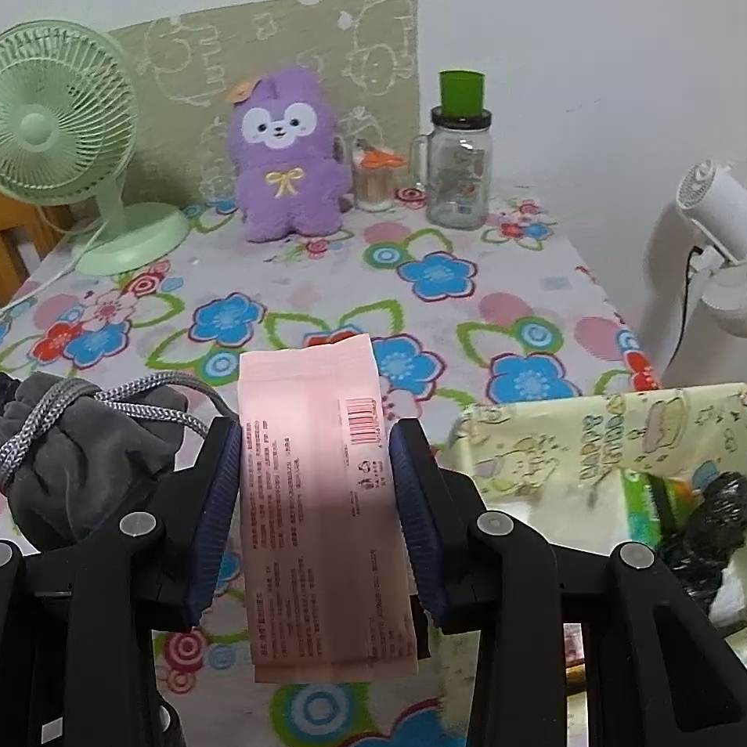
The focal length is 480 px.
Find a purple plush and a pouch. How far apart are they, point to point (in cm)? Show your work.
Purple plush: pixel (288, 150), depth ≈ 54.4 cm
Pouch: pixel (84, 463), depth ≈ 11.1 cm
Difference in the image plane ≈ 23.0 cm
Depth difference = 54.4 - 11.1 = 43.3 cm
Total distance = √(difference in the image plane² + depth difference²) = √(23.0² + 43.3²) = 49.0 cm
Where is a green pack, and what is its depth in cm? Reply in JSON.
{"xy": [650, 503], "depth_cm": 20.8}
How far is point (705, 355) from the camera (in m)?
0.878
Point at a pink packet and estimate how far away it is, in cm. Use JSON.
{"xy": [319, 509], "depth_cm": 10.8}
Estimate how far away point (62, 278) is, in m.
0.569
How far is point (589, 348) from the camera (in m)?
0.380
